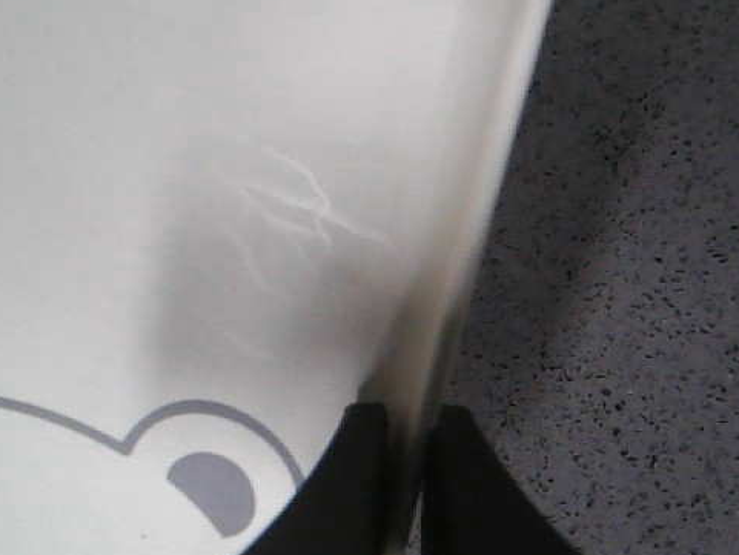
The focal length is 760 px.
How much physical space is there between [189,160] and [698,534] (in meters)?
0.215

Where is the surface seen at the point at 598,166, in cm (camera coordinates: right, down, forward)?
(7.9, -3.8, 25.9)

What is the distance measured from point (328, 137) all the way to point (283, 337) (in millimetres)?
35

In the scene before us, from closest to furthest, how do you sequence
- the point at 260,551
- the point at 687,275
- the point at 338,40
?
the point at 260,551
the point at 338,40
the point at 687,275

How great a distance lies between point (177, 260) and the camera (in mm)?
132

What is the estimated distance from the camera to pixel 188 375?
0.440ft

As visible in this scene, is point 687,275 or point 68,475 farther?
point 687,275

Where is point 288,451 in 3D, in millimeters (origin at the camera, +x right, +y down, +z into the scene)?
(-14, 30, 133)

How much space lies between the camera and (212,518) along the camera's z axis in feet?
0.459

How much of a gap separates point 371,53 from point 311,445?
0.066m

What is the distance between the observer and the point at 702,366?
255 mm

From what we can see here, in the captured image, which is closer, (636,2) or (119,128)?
(119,128)

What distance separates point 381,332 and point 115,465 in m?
0.056

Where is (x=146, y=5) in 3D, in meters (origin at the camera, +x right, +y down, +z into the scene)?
(-0.036, -0.044, 0.124)

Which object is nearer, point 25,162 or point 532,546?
point 532,546

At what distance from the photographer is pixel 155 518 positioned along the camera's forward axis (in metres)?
0.143

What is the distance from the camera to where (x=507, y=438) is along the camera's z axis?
26.0 centimetres

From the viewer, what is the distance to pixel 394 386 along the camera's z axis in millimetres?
127

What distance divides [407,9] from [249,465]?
0.081 m

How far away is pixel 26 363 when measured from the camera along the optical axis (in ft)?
0.460

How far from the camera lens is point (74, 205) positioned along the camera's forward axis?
0.442 feet

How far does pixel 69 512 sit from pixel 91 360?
1.24 inches

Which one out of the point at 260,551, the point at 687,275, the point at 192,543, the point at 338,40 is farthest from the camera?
the point at 687,275
